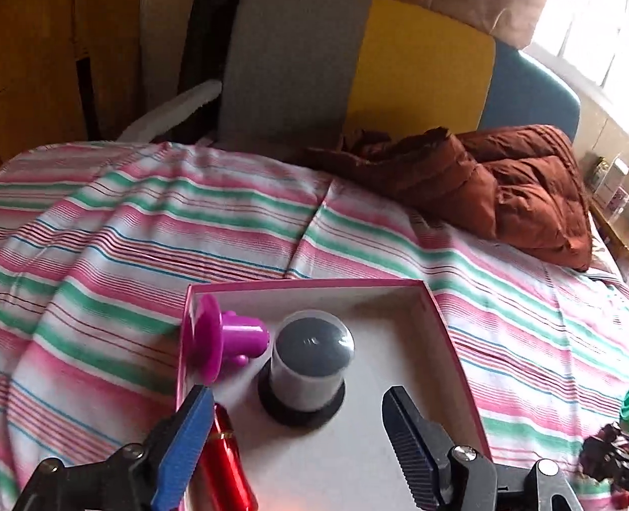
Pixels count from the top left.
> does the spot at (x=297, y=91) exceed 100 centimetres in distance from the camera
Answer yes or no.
No
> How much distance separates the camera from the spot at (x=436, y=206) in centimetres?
37.1 centimetres
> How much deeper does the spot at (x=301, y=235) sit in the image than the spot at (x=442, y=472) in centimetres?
24.5 centimetres
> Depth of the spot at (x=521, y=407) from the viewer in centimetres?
20.7 centimetres
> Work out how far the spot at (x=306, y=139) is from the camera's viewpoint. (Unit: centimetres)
90.8 centimetres
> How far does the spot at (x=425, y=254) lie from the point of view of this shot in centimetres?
32.5 centimetres
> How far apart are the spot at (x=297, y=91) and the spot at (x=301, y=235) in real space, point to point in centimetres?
69.1 centimetres
